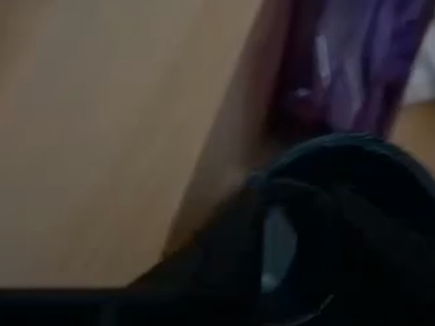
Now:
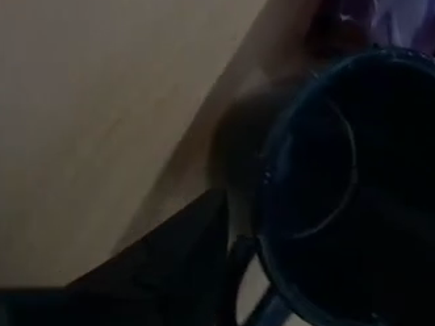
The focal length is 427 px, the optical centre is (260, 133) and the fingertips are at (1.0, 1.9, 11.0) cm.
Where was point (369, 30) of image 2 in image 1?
[319, 105]
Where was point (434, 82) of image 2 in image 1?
[382, 157]
